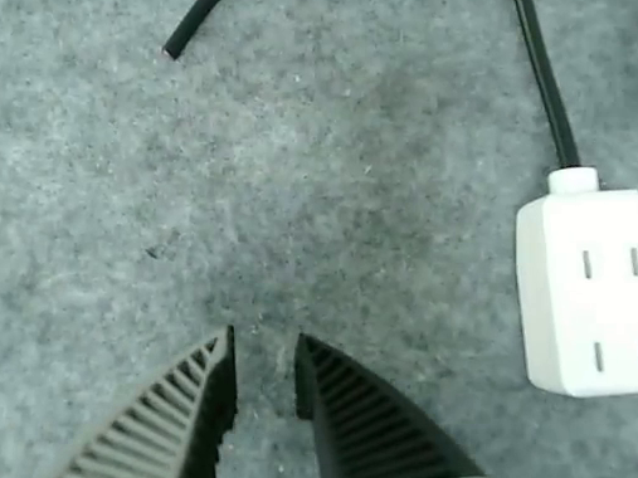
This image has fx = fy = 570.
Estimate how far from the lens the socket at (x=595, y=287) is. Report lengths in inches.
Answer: 5.0 in
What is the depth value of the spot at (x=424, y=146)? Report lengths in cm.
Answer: 14.9 cm
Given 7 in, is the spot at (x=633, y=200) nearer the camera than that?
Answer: yep
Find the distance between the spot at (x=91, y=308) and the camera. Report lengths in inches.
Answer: 5.3 in
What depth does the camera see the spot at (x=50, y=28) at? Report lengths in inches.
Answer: 5.6 in
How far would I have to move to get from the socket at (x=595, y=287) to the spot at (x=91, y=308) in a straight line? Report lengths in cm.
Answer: 11.4 cm
